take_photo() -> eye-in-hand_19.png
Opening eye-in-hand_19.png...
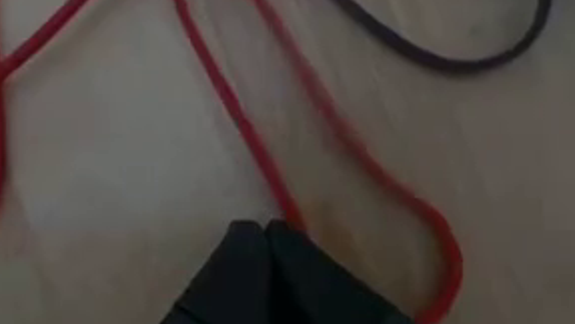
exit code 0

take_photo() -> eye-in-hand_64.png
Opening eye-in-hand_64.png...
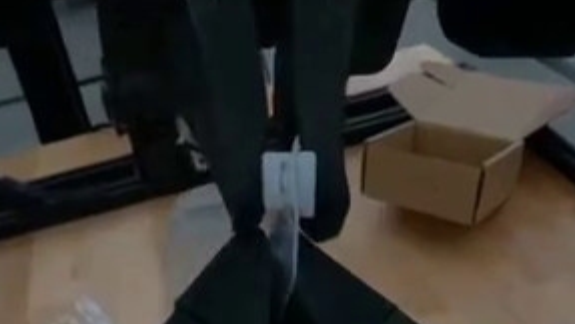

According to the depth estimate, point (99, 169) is 28.4 inches from the camera.
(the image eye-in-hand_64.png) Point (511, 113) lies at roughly 26.0 inches from the camera.
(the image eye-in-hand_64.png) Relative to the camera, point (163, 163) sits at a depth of 26.9 inches.
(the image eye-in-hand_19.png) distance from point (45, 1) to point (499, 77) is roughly 3.0 inches
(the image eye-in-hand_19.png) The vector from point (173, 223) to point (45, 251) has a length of 0.9 inches.
